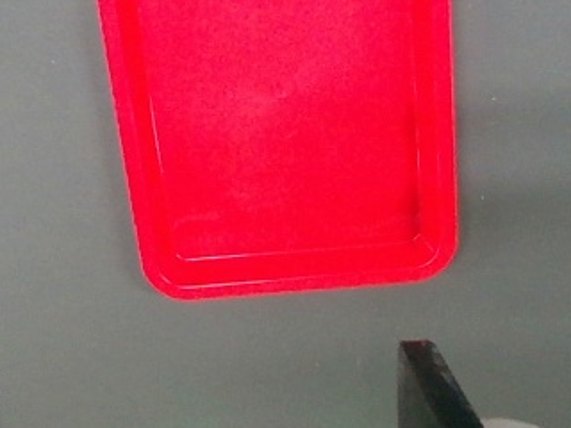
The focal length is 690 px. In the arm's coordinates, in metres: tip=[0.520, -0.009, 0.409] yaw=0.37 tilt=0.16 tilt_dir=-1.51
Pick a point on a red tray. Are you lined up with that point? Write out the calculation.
Red tray: at (275, 11)
Where the gripper would land: (254, 82)
Error right in the image ≈ 0.018 m
Error up in the image ≈ 0.057 m
Image right, in the arm's axes = (cos(yaw), sin(yaw)) = (cos(0.37), sin(0.37)) = (0.932, 0.362)
Image up, in the arm's axes = (-sin(yaw), cos(yaw)) = (-0.362, 0.932)
Move = error right · image right + error up · image up = 0.018 · (0.932, 0.362) + 0.057 · (-0.362, 0.932) = (-0.004, 0.060) m
New position = tip + move = (0.520, -0.009) + (-0.004, 0.060) = (0.516, 0.051) m
Length of the move = √((-0.004)² + 0.060²) = 0.060 m
Lined up (within 0.02 m)? 0.060 ≥ 0.02, so no
